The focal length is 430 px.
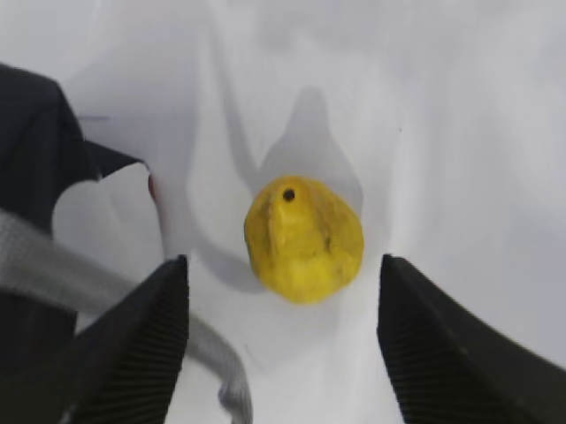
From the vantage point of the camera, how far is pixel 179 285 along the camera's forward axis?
0.109 m

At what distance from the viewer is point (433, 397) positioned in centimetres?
8.3

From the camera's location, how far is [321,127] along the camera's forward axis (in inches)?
11.52

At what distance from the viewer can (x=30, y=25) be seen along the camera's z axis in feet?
1.111

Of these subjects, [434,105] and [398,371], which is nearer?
[398,371]

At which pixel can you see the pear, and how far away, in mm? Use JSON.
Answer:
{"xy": [302, 237], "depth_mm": 213}

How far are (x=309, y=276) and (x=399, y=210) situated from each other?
0.086 m

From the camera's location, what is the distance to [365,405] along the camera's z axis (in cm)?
27.0

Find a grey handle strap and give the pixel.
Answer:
(116,292)

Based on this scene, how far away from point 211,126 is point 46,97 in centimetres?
14.1

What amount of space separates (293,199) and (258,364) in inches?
5.33

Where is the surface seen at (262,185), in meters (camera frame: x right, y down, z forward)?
(-0.016, -0.008, 0.295)

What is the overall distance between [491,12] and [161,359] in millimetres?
287

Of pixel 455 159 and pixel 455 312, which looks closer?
pixel 455 312

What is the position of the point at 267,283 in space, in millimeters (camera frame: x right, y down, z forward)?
(-10, 48, 241)

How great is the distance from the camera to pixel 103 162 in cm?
29.0

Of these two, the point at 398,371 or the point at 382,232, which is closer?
the point at 398,371

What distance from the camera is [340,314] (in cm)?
27.9

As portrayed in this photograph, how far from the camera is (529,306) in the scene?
0.857ft
